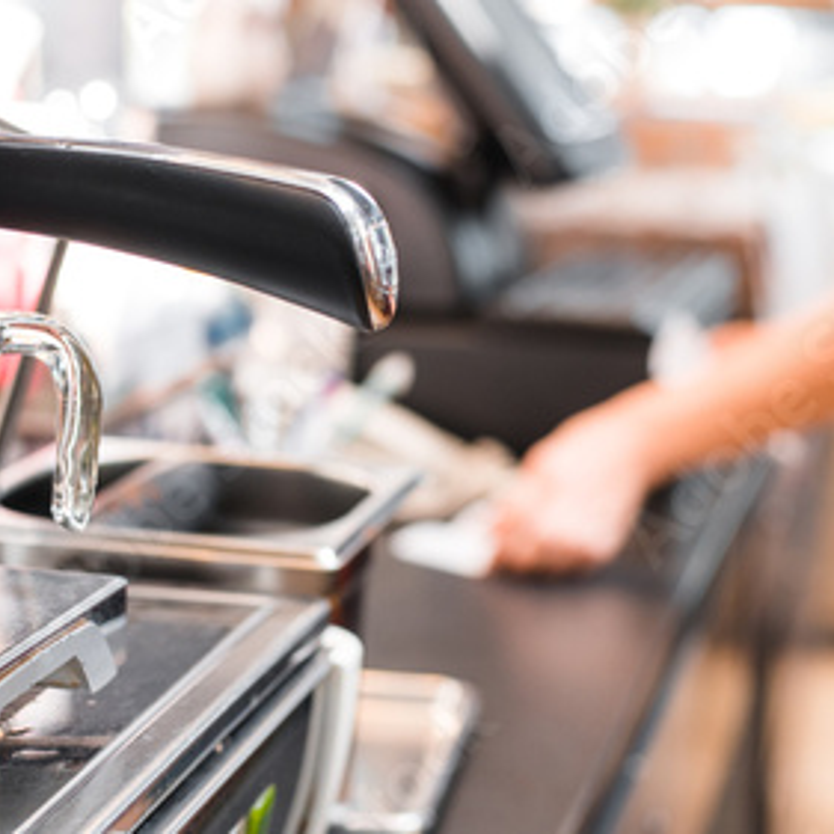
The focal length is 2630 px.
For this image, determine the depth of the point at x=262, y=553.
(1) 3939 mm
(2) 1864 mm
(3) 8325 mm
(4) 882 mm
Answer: (4) 882 mm
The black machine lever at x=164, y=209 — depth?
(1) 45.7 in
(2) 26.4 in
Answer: (2) 26.4 in
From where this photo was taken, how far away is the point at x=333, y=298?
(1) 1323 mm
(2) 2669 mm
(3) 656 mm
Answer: (3) 656 mm
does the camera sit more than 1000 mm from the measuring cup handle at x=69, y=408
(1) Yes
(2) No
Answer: (2) No
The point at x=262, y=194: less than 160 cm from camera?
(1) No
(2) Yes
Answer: (2) Yes
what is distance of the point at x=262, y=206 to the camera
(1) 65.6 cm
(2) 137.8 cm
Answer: (1) 65.6 cm
